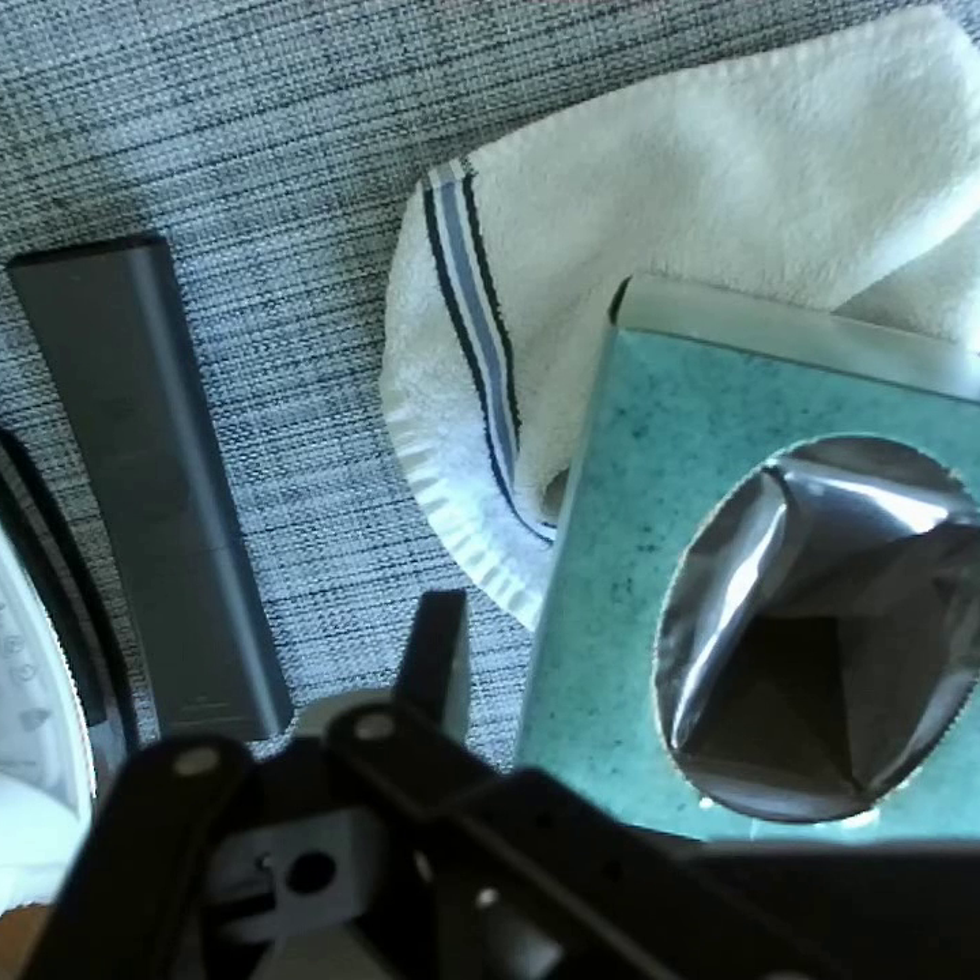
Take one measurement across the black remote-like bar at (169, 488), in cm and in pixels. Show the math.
True size ≈ 4.5 cm
Edge pixels: (100, 511), (225, 470)
Size in the image = √((225 − 100)² + (511 − 470)²) = 132 px
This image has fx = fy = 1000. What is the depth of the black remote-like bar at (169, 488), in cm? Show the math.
Depth = focal length × true size / size in the image = 1000 × 4.5 / 132 = 34.1 cm
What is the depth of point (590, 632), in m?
0.206
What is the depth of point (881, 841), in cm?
22.1
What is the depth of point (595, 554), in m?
0.200
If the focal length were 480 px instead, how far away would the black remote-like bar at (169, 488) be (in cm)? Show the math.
Depth = focal length × true size / size in the image = 480 × 4.5 / 132 = 16.4 cm
